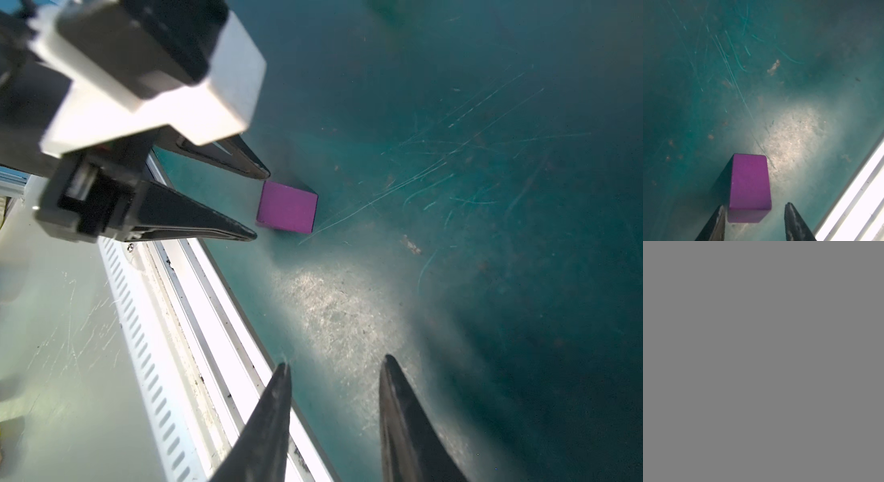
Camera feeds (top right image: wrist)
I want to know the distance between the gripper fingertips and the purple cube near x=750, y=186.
Around 1.5 cm to the purple cube near x=750, y=186.
